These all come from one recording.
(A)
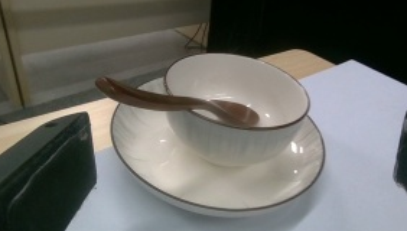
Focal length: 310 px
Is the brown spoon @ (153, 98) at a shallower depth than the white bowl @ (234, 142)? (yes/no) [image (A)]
yes
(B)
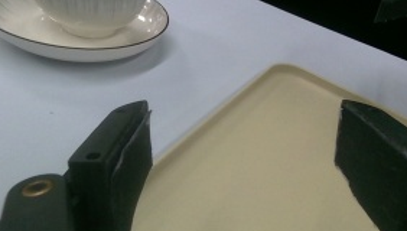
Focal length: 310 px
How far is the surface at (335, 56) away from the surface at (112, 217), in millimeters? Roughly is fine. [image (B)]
roughly 440mm
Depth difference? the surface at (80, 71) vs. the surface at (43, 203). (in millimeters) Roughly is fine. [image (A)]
roughly 1593mm
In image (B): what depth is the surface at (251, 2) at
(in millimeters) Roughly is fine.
roughly 556mm
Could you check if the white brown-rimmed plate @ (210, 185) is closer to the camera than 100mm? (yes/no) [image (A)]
no
